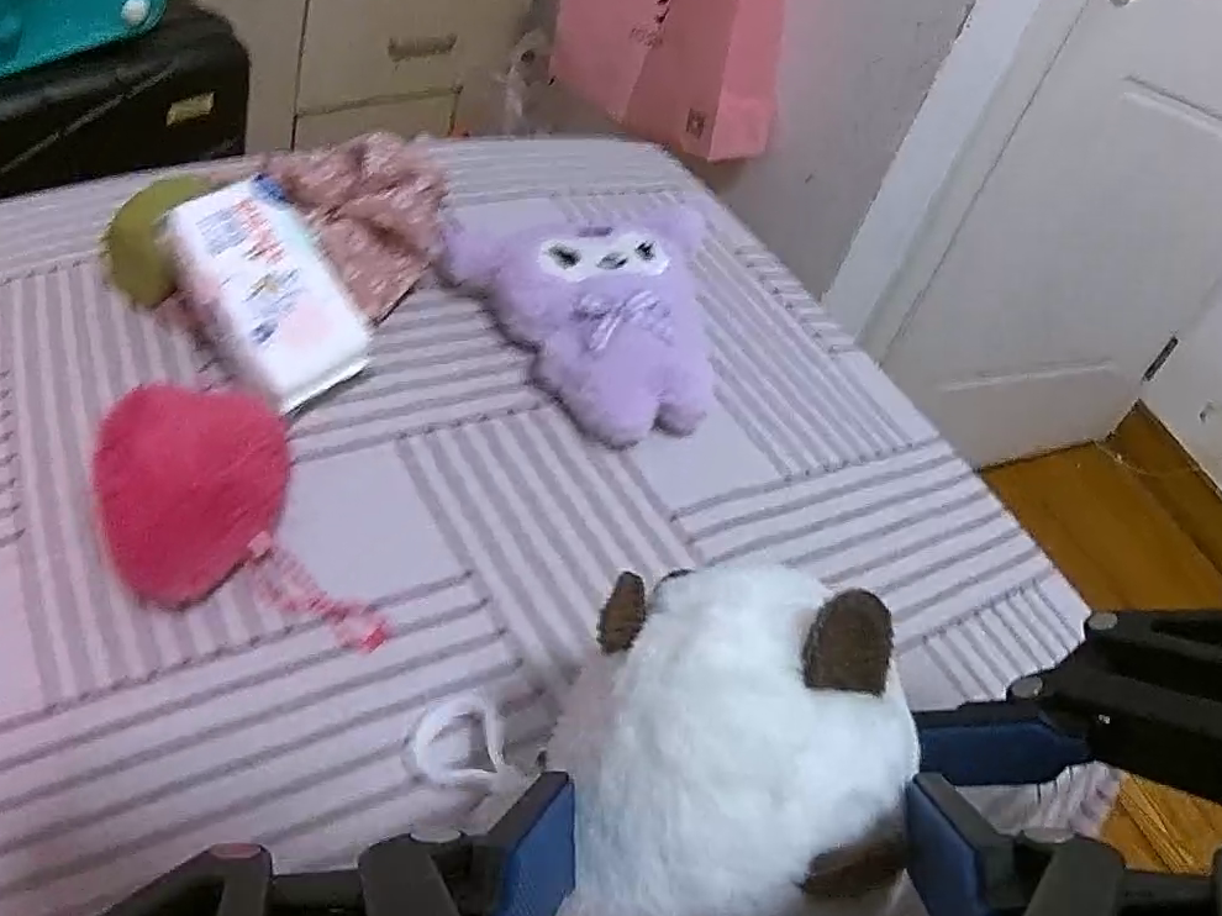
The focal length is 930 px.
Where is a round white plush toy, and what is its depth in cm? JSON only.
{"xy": [735, 743], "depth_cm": 14.1}
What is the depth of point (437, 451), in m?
0.276
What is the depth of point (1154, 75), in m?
0.842
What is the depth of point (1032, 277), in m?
1.067
